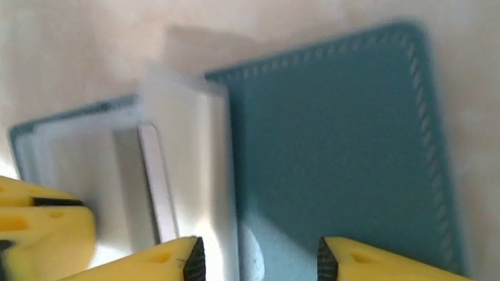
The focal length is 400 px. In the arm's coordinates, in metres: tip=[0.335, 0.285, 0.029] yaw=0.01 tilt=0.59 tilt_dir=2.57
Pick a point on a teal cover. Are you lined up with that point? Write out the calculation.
Teal cover: pixel (341, 155)
Spot straight below the gripper: (286, 233)
Gap right in the image ≈ 0.015 m
Gap up in the image ≈ 0.023 m
Image right, in the arm's axes = (cos(yaw), sin(yaw)) = (cos(0.01), sin(0.01)) = (1.000, 0.010)
Image up, in the arm's axes = (-sin(yaw), cos(yaw)) = (-0.010, 1.000)
Move = gap right × image right + gap up × image up = 0.015 × (1.000, 0.010) + 0.023 × (-0.010, 1.000) = (0.015, 0.023) m
New position = tip + move = (0.335, 0.285) + (0.015, 0.023) = (0.350, 0.308) m
Length of the move = √(0.015² + 0.023²) = 0.027 m
Lined up (within 0.02 m)? 0.027 ≥ 0.02, so no
